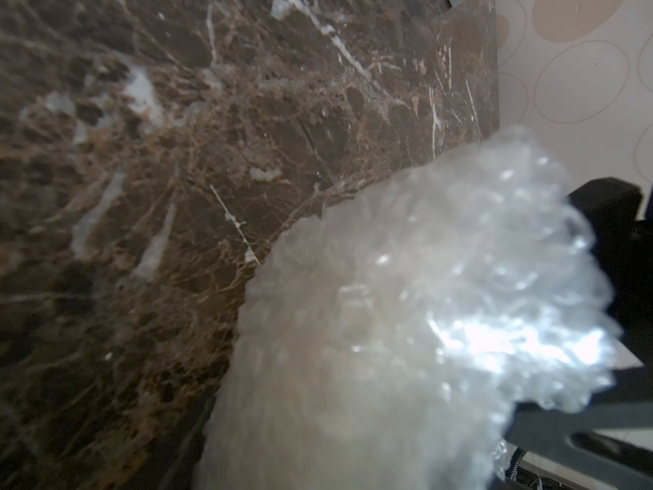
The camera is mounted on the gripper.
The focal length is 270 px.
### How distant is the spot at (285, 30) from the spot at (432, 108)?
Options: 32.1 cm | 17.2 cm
17.2 cm

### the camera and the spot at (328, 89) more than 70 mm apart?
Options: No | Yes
Yes

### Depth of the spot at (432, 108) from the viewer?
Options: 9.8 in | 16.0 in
9.8 in

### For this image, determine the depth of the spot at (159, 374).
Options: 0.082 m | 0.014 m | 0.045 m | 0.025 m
0.082 m

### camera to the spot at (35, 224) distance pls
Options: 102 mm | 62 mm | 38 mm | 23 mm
62 mm

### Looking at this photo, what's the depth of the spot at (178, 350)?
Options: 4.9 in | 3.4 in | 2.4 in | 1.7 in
3.4 in

